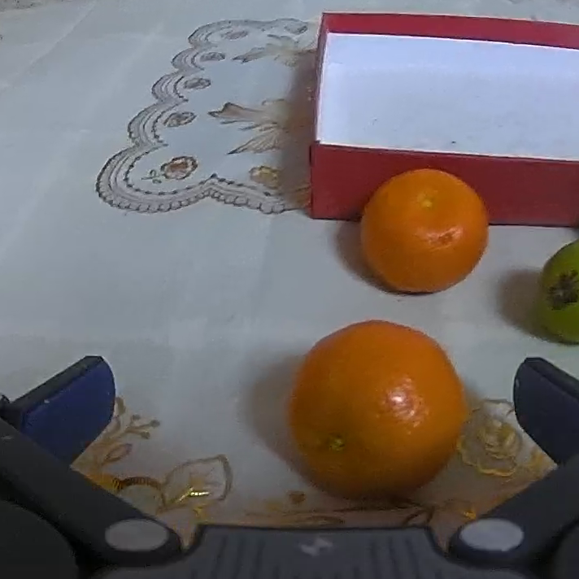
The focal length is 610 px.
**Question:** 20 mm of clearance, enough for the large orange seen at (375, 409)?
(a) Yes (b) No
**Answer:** b

